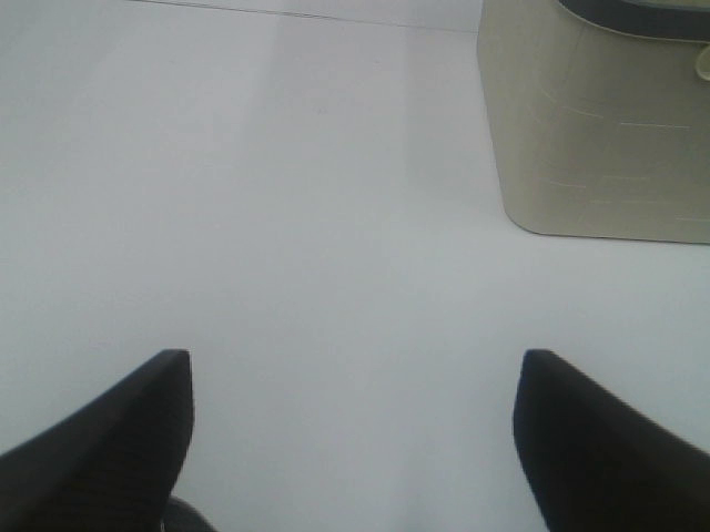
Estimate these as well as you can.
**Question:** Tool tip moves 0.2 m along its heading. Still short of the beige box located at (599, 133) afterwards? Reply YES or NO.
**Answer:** YES

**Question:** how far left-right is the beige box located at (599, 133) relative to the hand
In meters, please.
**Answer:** right 0.171

